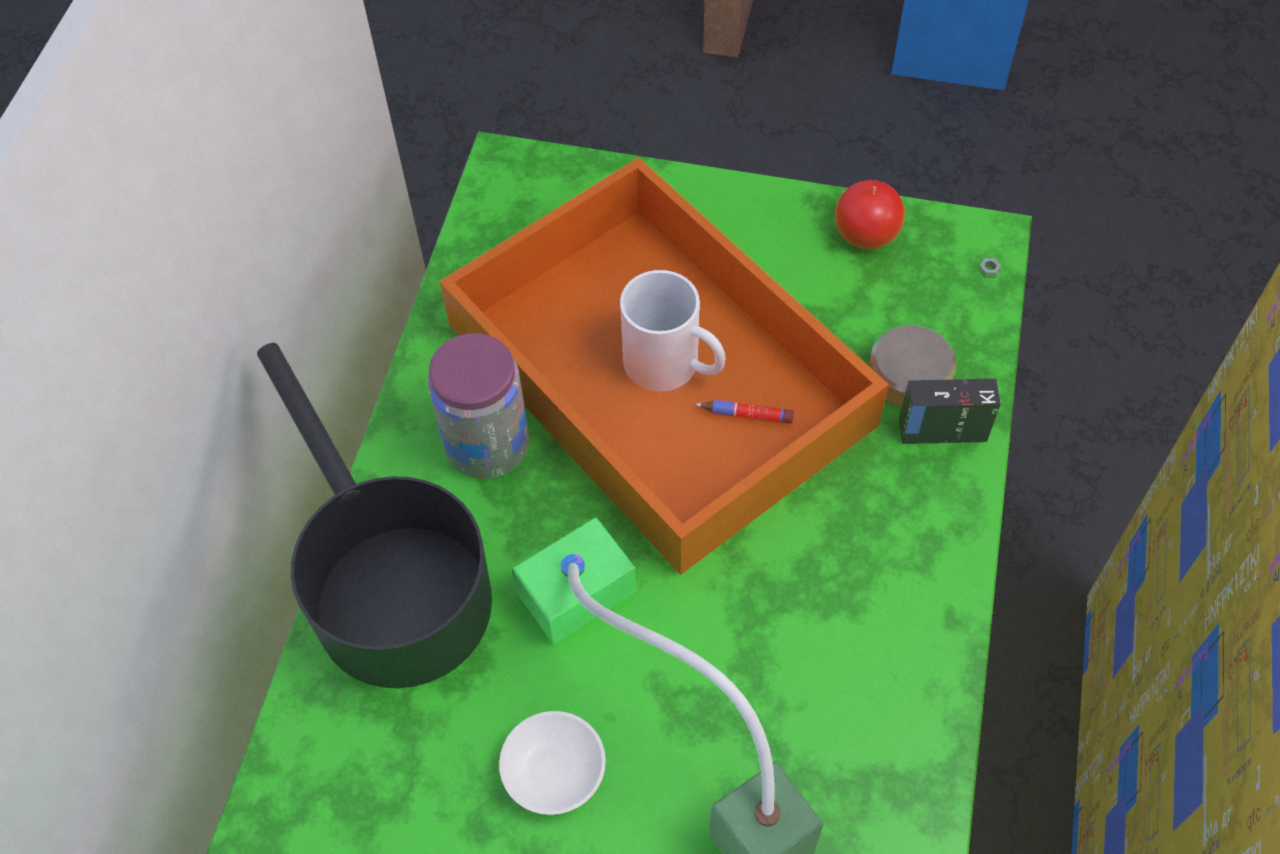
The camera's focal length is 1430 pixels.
### Tell me if the marker located at 748,411 is nearer to the camera than 300 centimetres.
yes

### From where this photo was taken, how far away is pixel 404,791? No need to be exact. Spell it out.
one hundred twenty-five centimetres

### Along the viewing direction, how far away is the jar located at 478,405? No need to be exact. Spell it out.
one hundred thirty centimetres

### Determine whether the nut located at 991,264 is positioned farther from the camera than pixel 783,784.
yes

